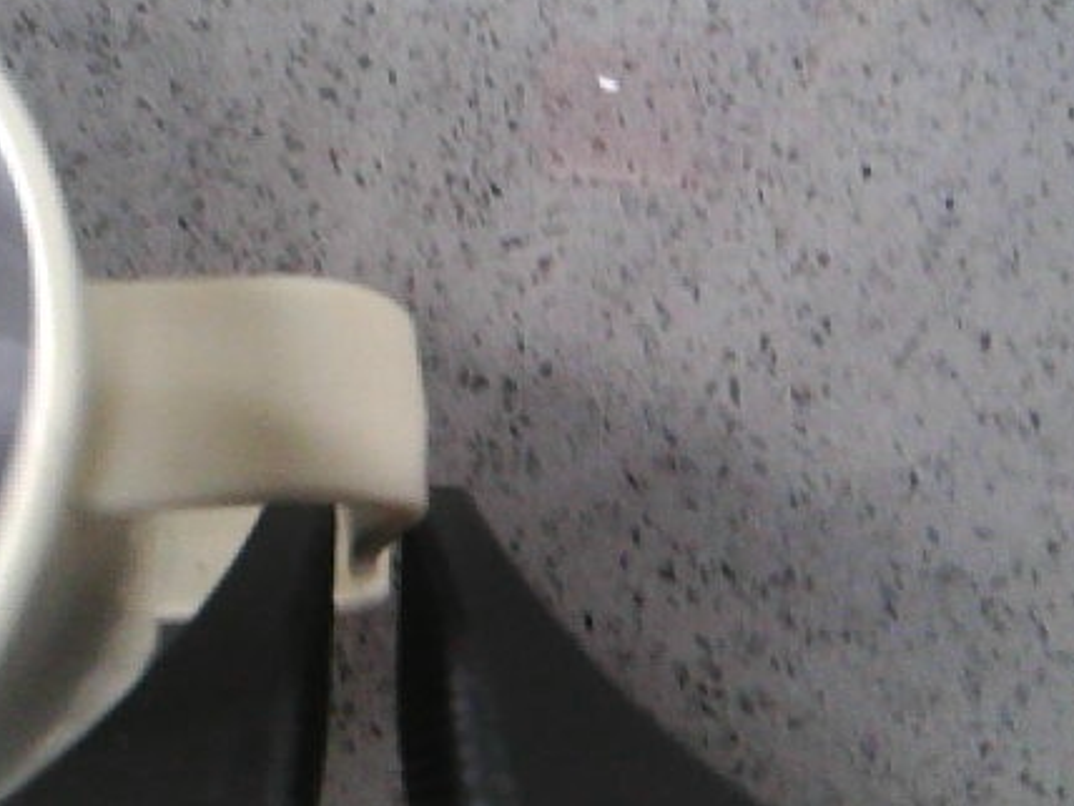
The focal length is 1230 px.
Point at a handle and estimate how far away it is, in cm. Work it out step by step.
Position in the image: (244, 395)
Edges: (94, 446), (425, 446)
Size in the image = 425 - 94 = 331 px
Physical size ≈ 2.7 cm
Depth = focal length × physical size / size in the image = 1230 × 2.7 / 331 = 10.0 cm
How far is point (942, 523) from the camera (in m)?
0.191
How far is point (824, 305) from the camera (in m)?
0.204
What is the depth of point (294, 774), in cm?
8.9
